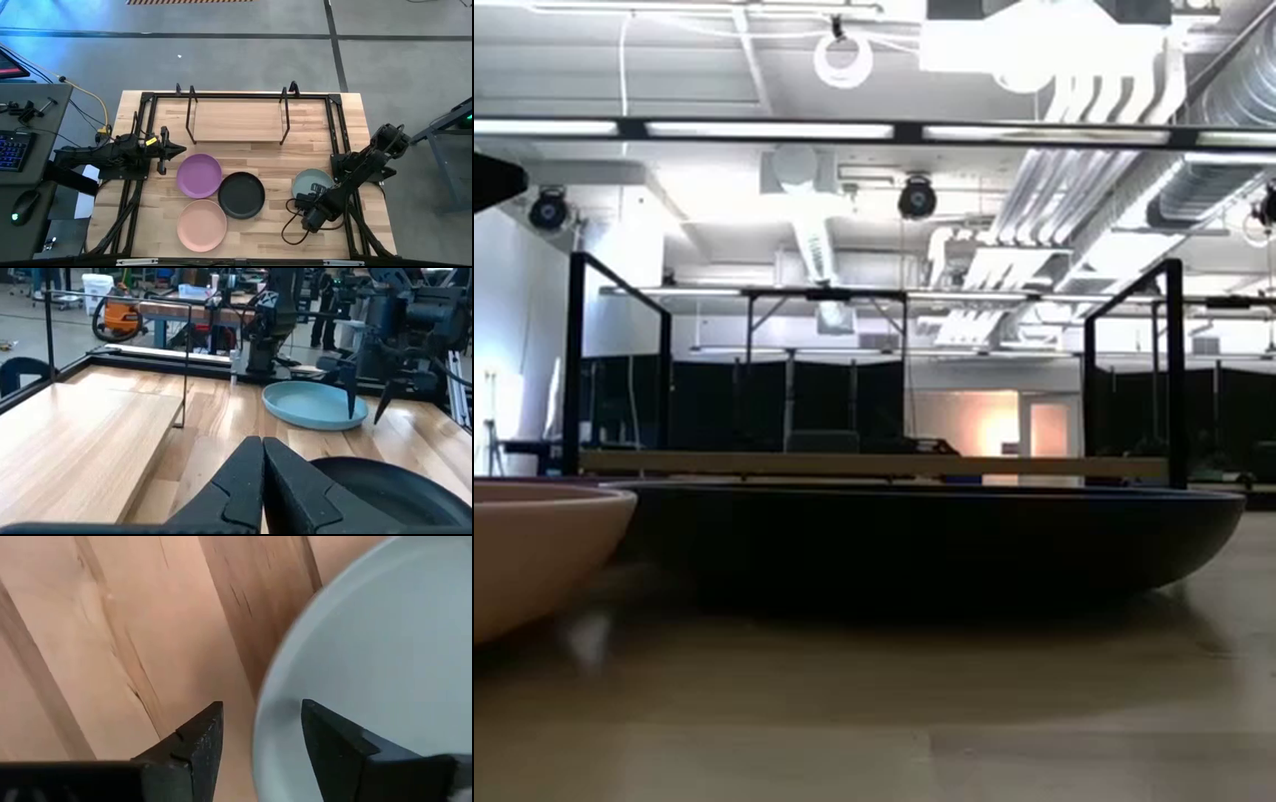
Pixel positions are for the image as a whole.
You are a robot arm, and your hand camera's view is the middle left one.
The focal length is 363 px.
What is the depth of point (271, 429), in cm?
56.7
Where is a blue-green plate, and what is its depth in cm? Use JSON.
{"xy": [313, 403], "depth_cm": 66.8}
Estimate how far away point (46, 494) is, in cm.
30.4
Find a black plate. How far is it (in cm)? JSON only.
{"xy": [398, 500], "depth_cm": 40.6}
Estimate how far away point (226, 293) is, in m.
1.875
